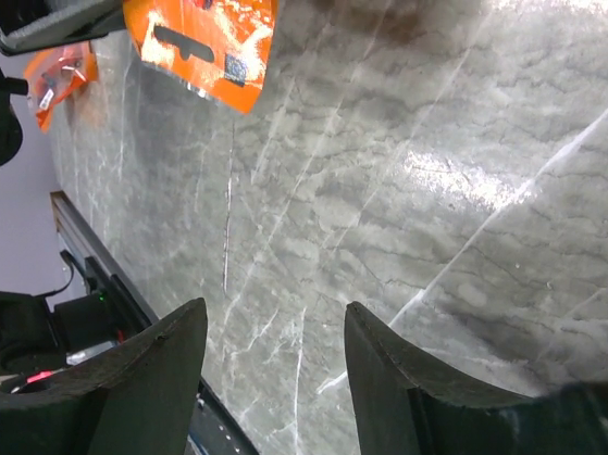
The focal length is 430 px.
To slide the marble at (423, 167) to the horizontal centre of the photo, which way should it move, right or left?

left

If the picture were rotated 90 degrees to the left, would the smaller orange blister pack at (212, 42) sit below or above the marble at (423, 167)?

below

